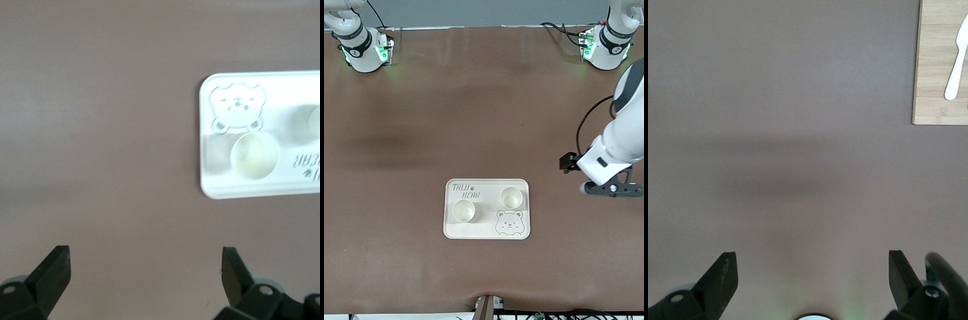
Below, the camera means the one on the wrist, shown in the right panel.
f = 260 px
what is distance between the spot at pixel (766,185) and the cutting board at (948,112)
Measure in cm. Number only.
Answer: 41.0
Does the spot at pixel (827,24) or the spot at pixel (766,185) sit farther from the camera?
Answer: spot at pixel (766,185)
What distance is the cutting board at (948,112) from the camera at? Measure in cm. Number only.
Answer: 49.4
How far into the scene is the spot at pixel (889,218), counting from the camera? Measure in cm. Number only.
Answer: 56.4
I want to know how far the spot at pixel (737,126) is from the camera. Measure in cm. Number only.
Answer: 56.1
Seen from the camera, which is farther off, the spot at pixel (826,142) or the spot at pixel (929,308)?
Answer: spot at pixel (826,142)
